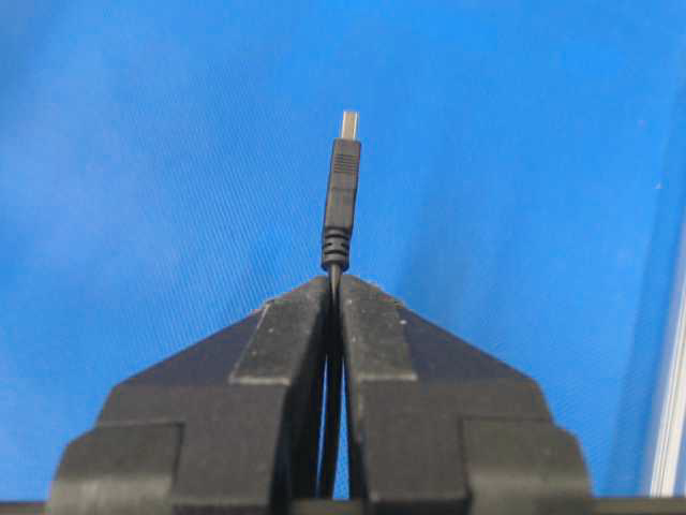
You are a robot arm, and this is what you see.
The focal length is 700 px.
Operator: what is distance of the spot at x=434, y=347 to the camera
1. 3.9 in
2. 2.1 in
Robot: 1.
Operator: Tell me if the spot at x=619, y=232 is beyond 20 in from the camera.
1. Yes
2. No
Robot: 2.
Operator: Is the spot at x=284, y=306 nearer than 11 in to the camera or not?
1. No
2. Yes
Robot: 2.
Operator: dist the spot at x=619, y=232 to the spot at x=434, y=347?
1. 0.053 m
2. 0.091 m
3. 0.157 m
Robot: 3.
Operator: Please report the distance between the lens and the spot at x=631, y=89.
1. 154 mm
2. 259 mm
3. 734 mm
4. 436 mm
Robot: 2.
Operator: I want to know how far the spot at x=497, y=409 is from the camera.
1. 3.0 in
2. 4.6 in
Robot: 1.
